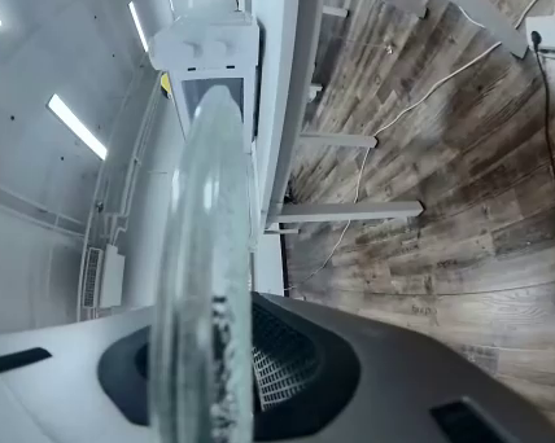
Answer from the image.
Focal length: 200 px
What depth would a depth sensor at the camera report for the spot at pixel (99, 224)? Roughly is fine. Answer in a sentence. The camera's distance to the spot at pixel (99, 224) comes out to 2.5 m.
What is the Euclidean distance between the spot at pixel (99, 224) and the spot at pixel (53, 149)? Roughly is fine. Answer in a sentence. The estimated distance from the spot at pixel (53, 149) to the spot at pixel (99, 224) is 1.5 m.
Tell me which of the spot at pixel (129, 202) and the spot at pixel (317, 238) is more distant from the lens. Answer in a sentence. Between the spot at pixel (317, 238) and the spot at pixel (129, 202), the one that lies farther from the camera is the spot at pixel (129, 202).
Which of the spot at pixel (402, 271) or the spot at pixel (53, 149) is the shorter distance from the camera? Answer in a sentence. Of the spot at pixel (53, 149) and the spot at pixel (402, 271), the one nearer the lens is the spot at pixel (402, 271).
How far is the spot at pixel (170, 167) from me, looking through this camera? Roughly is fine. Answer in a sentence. In camera coordinates, the spot at pixel (170, 167) has a depth of 3.5 m.
